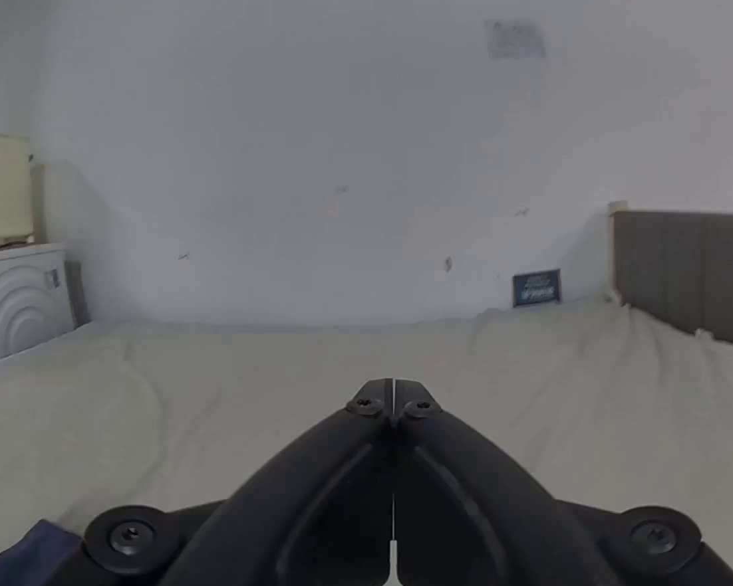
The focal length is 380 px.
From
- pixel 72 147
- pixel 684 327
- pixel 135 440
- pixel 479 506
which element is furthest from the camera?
pixel 72 147

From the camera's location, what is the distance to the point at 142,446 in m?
0.57

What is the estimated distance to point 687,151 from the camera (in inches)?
41.65

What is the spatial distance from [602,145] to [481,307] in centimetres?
74.3

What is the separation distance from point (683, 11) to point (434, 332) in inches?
68.69

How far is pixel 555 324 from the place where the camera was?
0.99 m

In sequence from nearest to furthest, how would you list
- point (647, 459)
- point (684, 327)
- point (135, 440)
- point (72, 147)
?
1. point (647, 459)
2. point (135, 440)
3. point (684, 327)
4. point (72, 147)

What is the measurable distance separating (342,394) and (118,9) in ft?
6.29

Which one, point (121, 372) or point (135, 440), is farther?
point (121, 372)

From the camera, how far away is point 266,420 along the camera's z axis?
0.69 meters

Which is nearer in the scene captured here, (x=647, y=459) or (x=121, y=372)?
(x=647, y=459)

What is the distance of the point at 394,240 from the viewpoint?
126.7 cm

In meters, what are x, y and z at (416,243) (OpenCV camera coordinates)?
(0.169, -0.165, 1.260)

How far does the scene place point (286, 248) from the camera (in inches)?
51.85

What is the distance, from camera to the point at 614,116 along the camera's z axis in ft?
3.52

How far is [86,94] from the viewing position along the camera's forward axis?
50.73 inches

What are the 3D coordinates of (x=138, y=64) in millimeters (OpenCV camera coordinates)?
(-1019, -924, 1231)

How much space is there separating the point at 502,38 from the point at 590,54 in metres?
0.36

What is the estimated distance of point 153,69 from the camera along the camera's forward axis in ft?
4.03

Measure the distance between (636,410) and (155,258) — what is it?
160.6 cm

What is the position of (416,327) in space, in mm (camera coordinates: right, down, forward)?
(154, 110, 1187)

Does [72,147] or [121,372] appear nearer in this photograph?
[121,372]

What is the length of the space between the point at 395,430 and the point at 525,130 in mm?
1306
